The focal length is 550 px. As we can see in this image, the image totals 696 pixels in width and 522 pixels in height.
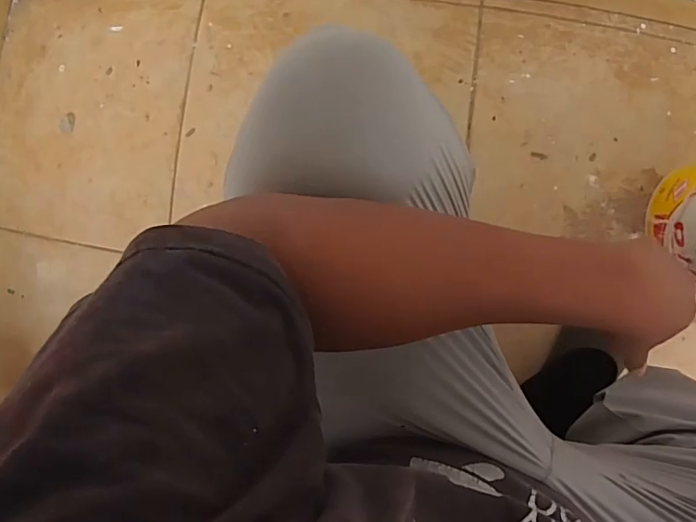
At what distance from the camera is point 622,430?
500 millimetres

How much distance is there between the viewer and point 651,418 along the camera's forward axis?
0.486 meters

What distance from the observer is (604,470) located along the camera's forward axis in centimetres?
38.2

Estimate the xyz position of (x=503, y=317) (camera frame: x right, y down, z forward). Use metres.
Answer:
(0.087, 0.032, 0.299)

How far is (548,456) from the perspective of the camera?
0.359 metres

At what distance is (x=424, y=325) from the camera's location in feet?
0.963

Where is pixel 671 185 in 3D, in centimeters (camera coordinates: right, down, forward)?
(41.4, -8.9, 61.1)

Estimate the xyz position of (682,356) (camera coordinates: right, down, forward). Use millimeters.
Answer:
(481, 152, 684)

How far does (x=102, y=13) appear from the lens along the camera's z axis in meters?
0.747

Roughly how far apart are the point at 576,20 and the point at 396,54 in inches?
18.75

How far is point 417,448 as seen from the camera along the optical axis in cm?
34.7

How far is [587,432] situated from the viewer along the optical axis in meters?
0.521

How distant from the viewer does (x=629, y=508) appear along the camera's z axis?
0.345m
